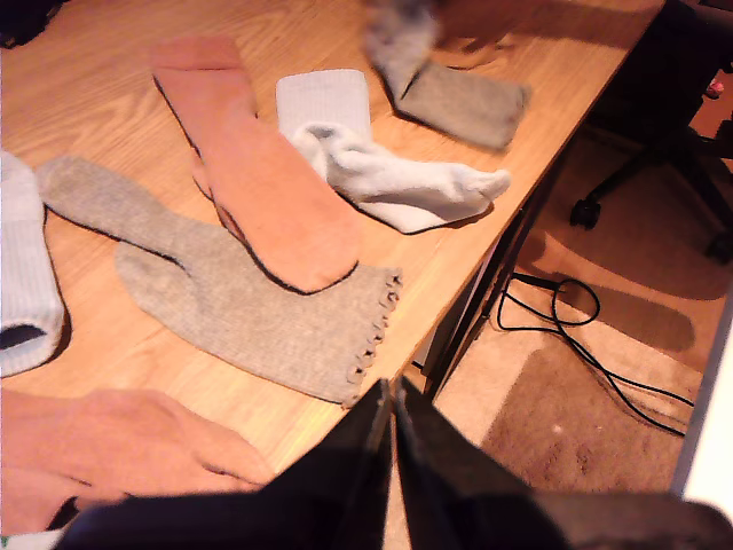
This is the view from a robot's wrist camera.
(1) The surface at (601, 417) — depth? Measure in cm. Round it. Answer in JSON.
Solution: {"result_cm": 108}
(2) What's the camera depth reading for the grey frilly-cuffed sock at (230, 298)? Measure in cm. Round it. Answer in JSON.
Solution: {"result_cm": 29}
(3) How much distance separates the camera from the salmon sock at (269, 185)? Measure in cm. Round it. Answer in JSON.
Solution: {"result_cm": 31}
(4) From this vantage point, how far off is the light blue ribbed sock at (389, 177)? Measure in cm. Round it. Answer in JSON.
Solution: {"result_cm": 32}
